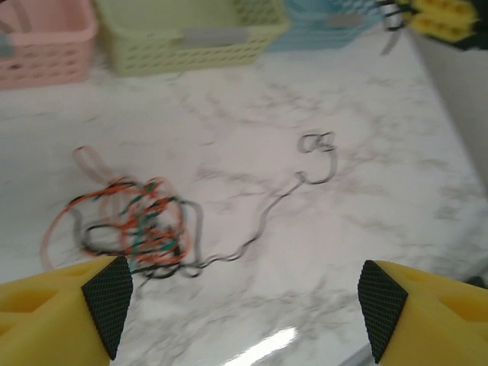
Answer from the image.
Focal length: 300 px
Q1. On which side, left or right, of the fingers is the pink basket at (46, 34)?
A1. left

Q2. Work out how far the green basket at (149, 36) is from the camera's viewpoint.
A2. 27.3 cm

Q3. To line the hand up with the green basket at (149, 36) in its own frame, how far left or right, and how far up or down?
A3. left: 9.2 cm, up: 5.7 cm

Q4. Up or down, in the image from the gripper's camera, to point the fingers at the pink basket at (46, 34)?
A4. up

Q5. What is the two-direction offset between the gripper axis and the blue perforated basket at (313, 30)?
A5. right: 9.2 cm, up: 5.6 cm

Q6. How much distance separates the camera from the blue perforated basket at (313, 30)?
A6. 42.3 cm

